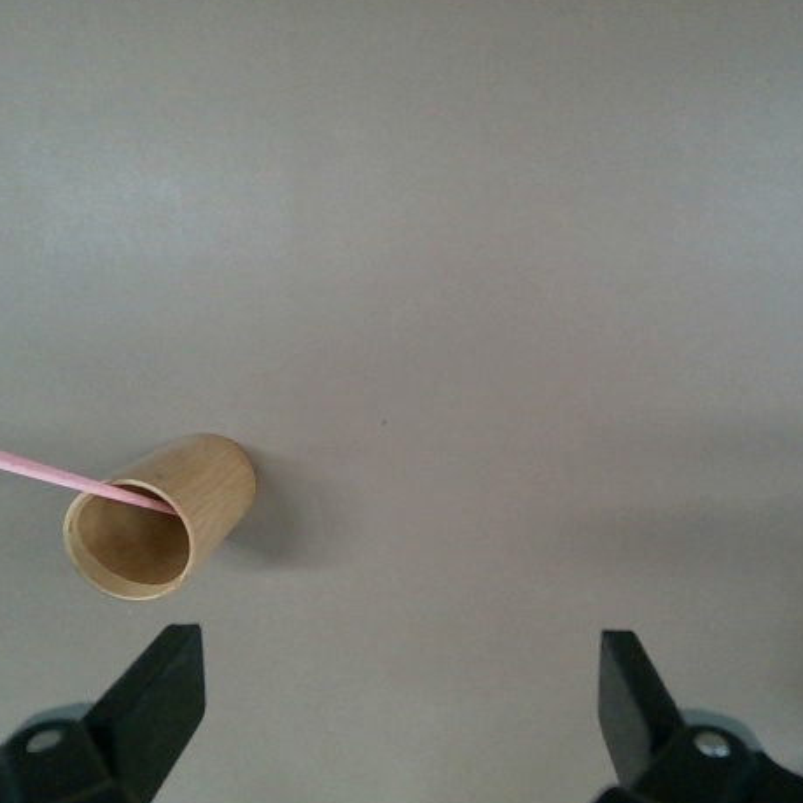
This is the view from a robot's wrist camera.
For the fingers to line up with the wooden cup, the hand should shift 20 cm to the left.
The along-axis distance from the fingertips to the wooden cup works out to 29 cm.
